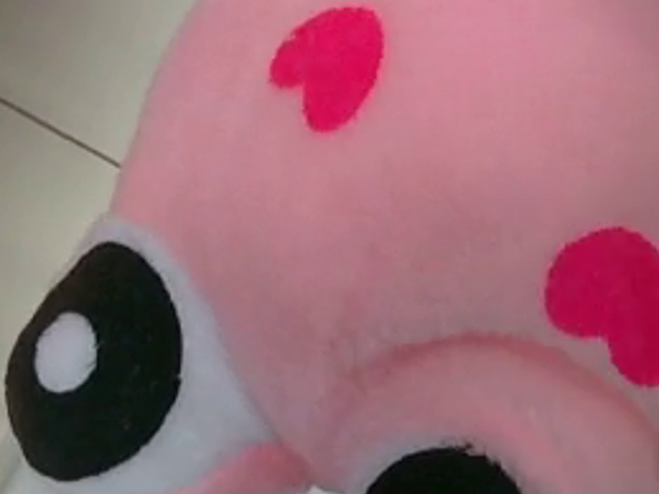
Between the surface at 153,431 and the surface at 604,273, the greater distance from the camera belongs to the surface at 153,431.
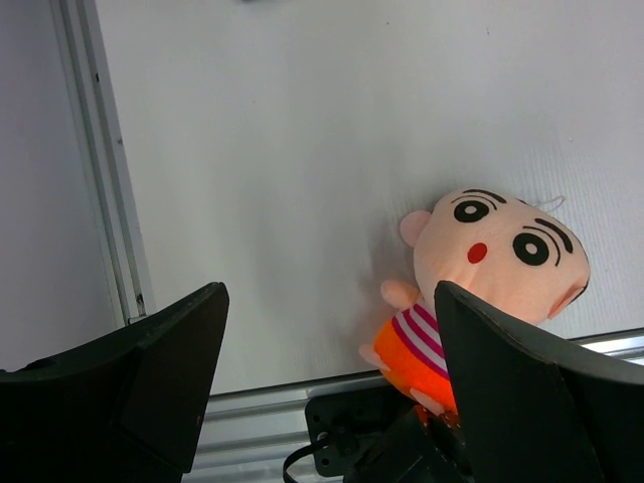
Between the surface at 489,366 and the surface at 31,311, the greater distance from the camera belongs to the surface at 31,311.
